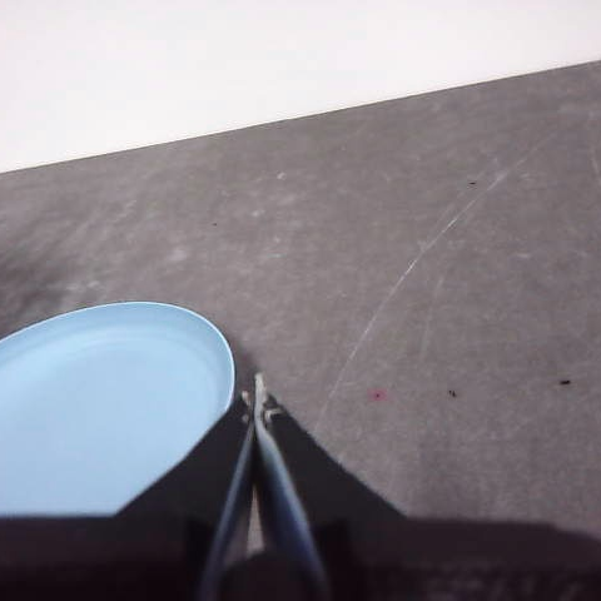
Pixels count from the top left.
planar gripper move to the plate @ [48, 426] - 12cm to the left; 11cm down
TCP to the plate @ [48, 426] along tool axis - 16cm
